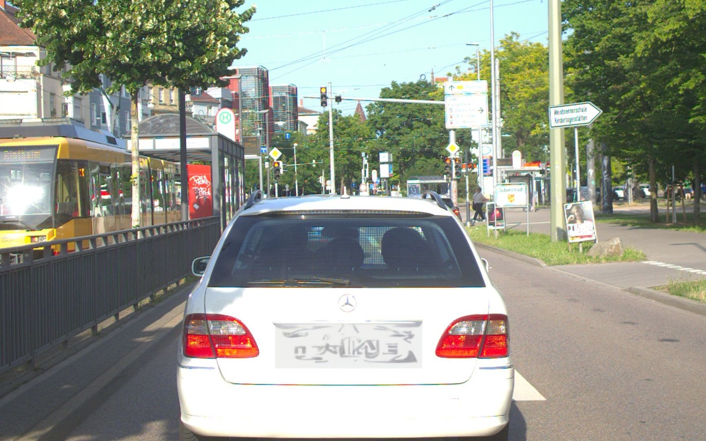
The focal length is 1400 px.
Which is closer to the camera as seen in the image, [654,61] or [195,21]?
[195,21]

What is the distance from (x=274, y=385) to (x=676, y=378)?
5722 mm

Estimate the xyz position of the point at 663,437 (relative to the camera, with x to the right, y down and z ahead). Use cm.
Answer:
(194, 135, 880)

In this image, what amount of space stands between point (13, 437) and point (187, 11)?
11.8 metres

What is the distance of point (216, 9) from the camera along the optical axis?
20.0 meters

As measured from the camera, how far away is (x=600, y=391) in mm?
10810

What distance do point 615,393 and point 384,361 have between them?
4.30 m

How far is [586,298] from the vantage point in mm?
20226

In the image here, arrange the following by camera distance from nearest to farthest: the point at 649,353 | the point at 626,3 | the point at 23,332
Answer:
the point at 23,332 < the point at 649,353 < the point at 626,3

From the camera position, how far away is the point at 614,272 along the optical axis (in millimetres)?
26610

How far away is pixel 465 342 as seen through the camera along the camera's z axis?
662 cm

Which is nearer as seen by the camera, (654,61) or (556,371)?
(556,371)

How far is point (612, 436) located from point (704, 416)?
1.05 metres

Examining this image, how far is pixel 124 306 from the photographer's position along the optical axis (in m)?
14.7

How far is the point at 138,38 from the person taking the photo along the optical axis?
61.7 ft

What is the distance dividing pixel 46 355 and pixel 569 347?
531cm

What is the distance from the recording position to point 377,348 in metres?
6.61

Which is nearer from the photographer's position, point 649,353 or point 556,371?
point 556,371

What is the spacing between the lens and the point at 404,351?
6.78 meters

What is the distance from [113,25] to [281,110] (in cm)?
3363

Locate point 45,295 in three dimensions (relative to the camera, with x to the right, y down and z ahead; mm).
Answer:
(-2365, 576, 10797)

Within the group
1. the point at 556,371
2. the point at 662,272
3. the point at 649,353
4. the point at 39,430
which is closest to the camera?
the point at 39,430

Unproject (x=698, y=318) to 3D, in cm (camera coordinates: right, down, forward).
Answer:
(409, 116, 1670)
